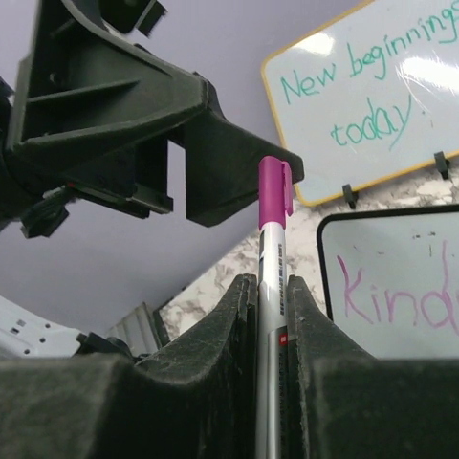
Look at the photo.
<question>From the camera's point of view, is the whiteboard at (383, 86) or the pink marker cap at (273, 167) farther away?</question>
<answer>The whiteboard.</answer>
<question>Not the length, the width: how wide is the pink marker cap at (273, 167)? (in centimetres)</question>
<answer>1.5 cm.</answer>
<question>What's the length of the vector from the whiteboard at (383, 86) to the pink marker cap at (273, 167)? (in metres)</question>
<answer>0.523 m.</answer>
